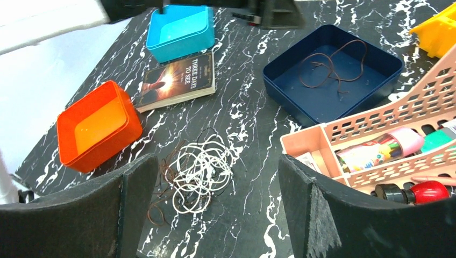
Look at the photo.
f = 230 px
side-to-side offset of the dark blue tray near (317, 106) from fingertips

18.6 cm right

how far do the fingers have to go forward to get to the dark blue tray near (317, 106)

About 24.6 cm

